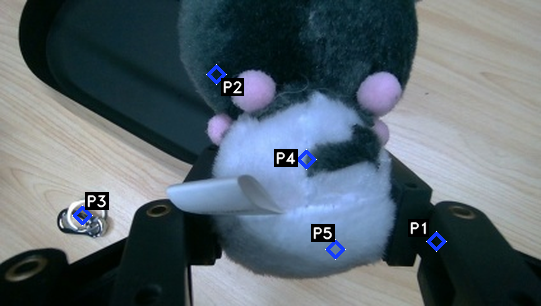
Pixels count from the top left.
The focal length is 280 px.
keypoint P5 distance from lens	6.1 cm
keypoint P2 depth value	6.7 cm
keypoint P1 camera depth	6.4 cm
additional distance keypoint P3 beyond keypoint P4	19.1 cm
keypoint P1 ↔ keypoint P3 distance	27.9 cm
